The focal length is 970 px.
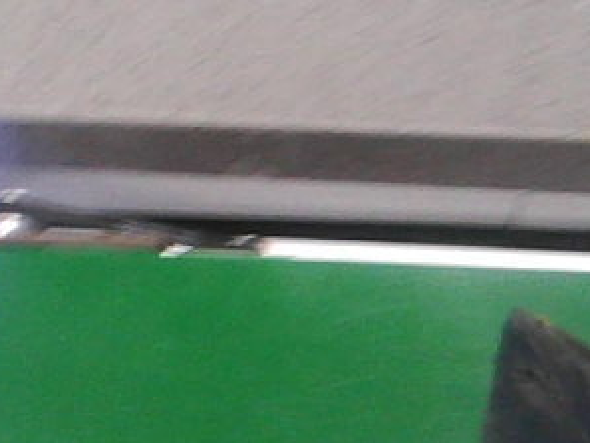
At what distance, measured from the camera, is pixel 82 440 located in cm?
35.1

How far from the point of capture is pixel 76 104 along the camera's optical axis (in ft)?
1.337

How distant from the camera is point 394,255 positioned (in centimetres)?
40.4

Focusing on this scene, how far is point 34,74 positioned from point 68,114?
1.16 inches

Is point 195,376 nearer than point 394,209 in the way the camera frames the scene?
Yes

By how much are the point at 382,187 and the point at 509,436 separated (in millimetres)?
327

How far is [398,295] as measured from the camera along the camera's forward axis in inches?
15.27

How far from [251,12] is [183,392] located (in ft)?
0.588

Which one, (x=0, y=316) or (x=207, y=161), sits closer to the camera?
(x=0, y=316)

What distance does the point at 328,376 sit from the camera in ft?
1.209

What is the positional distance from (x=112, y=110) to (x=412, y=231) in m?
0.145

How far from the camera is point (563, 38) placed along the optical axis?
437 millimetres

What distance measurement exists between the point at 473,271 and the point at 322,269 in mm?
59

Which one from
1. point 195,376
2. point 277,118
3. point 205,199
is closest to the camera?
point 195,376

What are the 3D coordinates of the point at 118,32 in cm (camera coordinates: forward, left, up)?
(43.3, 8.0, 8.6)

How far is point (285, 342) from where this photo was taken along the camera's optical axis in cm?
37.5

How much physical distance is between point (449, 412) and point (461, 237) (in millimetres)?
102

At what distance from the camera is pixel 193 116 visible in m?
0.406

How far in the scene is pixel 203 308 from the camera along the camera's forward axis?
1.252ft

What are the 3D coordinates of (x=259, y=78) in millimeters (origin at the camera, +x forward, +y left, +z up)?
(419, 15, 62)

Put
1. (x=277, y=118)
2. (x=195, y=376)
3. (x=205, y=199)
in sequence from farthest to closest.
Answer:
(x=205, y=199) > (x=277, y=118) > (x=195, y=376)

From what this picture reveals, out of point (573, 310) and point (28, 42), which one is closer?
point (573, 310)

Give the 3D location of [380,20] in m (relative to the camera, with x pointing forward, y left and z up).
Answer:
(0.441, -0.038, 0.091)
